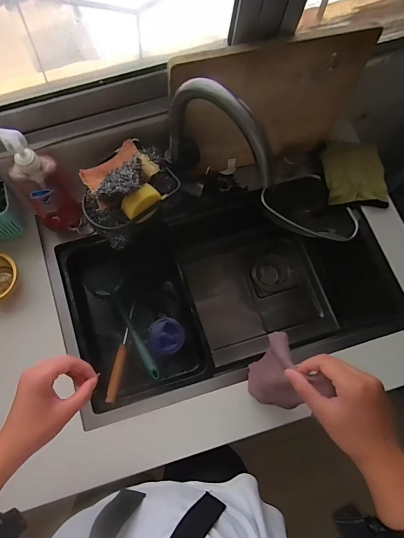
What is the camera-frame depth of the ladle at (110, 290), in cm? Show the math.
Opposite edges: (102, 264), (153, 379)
Real size across the line of sight ≈ 27.4 cm
Size in pixels = √((153 - 102)² + (379 - 264)²) = 126 px
Focal length ≈ 340 px
Depth = focal length · real size / size in pixels = 340 · 27.4 / 126 = 73.9 cm
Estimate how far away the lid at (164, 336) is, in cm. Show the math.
Opposite edges: (165, 316), (165, 356)
Real size across the line of sight ≈ 9.1 cm
Size in pixels = 356 - 316 = 40 px
Depth = focal length · real size / size in pixels = 340 · 9.1 / 40 = 77.3 cm
